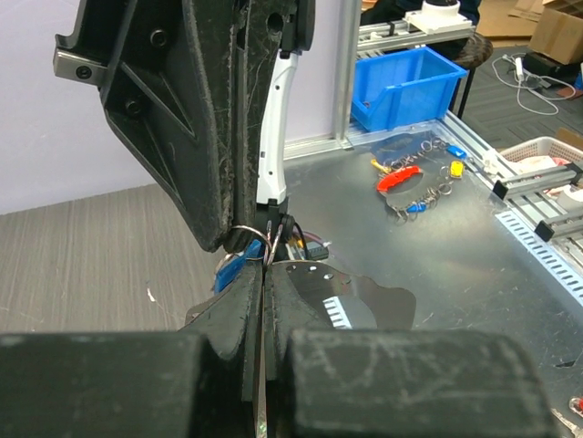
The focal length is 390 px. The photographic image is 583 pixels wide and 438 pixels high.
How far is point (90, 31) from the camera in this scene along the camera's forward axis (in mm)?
148

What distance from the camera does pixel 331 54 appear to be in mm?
778

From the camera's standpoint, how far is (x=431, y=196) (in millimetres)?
763

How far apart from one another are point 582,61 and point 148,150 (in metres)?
3.580

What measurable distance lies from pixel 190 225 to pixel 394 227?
616 mm

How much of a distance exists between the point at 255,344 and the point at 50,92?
74.2 cm

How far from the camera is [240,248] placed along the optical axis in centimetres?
13.4

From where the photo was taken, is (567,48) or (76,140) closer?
(76,140)

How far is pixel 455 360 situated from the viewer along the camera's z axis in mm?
34

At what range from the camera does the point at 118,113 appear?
0.154 metres

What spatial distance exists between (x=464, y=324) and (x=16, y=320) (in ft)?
2.210

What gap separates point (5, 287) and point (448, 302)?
71.3cm

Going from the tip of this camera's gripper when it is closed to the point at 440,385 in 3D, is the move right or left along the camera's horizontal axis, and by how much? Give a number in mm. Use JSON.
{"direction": "right", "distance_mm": 24}

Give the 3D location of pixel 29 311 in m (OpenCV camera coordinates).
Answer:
(-0.415, 0.146, 0.592)

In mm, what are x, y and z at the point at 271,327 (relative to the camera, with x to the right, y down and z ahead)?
(-4, 23, 85)

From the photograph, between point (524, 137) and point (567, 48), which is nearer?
point (524, 137)

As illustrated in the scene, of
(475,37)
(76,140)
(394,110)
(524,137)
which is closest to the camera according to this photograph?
(76,140)

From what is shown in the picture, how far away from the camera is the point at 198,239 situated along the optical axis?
13.5cm

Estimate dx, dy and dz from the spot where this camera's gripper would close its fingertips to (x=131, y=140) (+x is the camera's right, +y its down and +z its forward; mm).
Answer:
(-50, -49, 0)

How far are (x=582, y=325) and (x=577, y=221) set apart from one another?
0.202 metres

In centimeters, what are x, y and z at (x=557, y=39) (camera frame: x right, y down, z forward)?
(185.9, -125.7, 286.5)

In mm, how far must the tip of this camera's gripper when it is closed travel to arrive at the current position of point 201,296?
493

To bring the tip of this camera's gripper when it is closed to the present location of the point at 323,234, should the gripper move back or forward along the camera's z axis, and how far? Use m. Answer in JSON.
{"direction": "forward", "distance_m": 0.554}

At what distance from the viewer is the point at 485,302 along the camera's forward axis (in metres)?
0.603

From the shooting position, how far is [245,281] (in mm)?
118

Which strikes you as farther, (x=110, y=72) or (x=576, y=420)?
(x=576, y=420)

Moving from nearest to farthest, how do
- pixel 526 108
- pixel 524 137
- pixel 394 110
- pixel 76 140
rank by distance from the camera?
pixel 76 140, pixel 394 110, pixel 524 137, pixel 526 108
